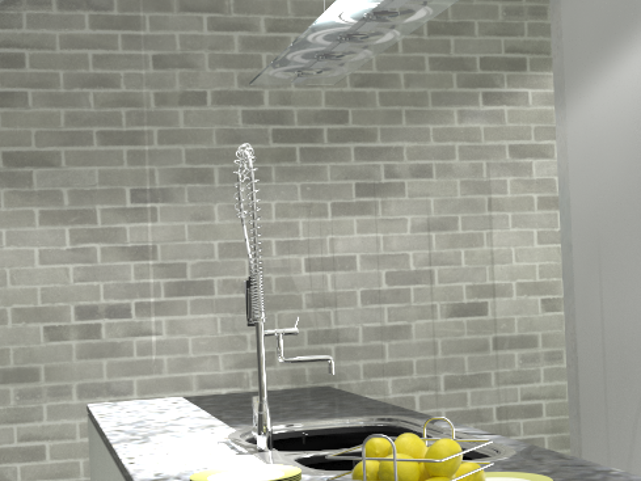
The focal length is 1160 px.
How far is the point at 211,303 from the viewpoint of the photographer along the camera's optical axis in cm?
543

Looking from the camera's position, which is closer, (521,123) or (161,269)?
(161,269)

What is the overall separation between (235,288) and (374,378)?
81cm

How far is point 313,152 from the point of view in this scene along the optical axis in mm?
5586

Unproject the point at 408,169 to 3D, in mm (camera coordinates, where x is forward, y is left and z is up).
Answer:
(5700, -431, 345)

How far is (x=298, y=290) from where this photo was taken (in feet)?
18.2

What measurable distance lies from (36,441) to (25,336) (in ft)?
1.54

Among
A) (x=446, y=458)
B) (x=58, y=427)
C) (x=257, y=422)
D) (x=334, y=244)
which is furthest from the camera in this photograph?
(x=334, y=244)

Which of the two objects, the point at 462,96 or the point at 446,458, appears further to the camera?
the point at 462,96

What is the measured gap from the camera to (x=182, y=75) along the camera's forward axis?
5446 mm

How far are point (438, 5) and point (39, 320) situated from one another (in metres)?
2.97

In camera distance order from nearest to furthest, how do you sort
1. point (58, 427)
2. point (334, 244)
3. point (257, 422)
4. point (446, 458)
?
1. point (446, 458)
2. point (257, 422)
3. point (58, 427)
4. point (334, 244)

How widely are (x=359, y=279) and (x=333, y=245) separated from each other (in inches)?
8.2

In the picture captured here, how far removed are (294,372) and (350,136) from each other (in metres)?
1.17

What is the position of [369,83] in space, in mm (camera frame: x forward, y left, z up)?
(5671, -237, 760)

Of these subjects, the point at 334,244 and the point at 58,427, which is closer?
the point at 58,427

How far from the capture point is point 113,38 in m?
5.38

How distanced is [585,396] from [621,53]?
4.37ft

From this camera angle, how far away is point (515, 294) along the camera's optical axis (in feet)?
19.1

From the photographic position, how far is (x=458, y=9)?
5.80m

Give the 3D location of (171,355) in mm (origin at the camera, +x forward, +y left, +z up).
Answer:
(5371, 688, -533)

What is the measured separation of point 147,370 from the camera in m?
5.34

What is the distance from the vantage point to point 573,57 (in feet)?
14.9
